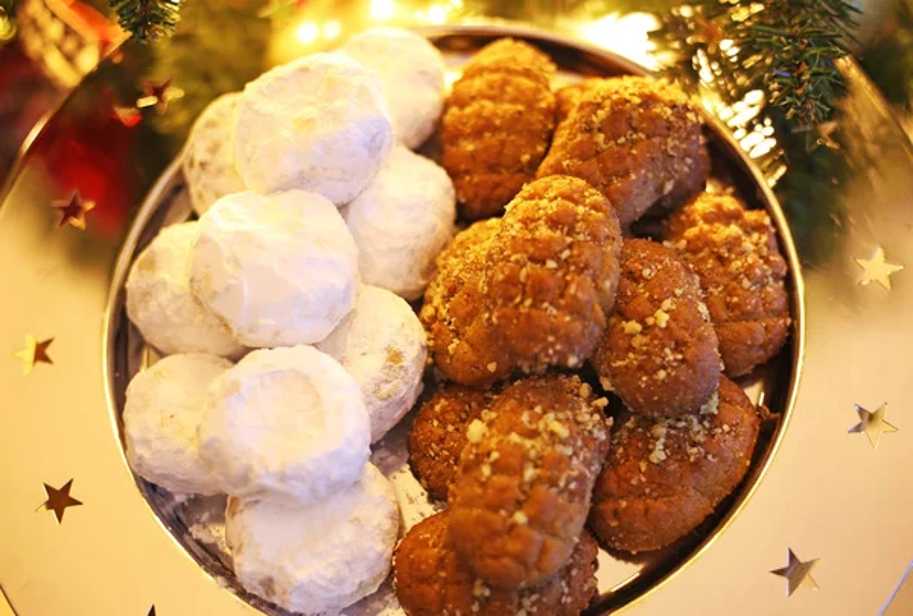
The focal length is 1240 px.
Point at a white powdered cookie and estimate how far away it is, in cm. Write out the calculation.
Position in the image: (276, 266)
Edges: (197, 241), (355, 295)
Span in the image = √((355 − 197)² + (295 − 241)²) = 167 px
Actual span ≈ 5.0 cm
Depth = focal length × actual span / span in the image = 1240 × 5.0 / 167 = 37.1 cm
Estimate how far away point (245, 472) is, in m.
0.36
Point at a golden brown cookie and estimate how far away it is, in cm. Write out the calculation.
Position in the image: (528, 481)
Edges: (490, 584), (565, 377)
Span in the image = √((565 − 490)² + (584 − 377)²) = 220 px
Actual span ≈ 6.2 cm
Depth = focal length × actual span / span in the image = 1240 × 6.2 / 220 = 34.9 cm
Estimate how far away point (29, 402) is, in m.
0.41
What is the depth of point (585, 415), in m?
0.37
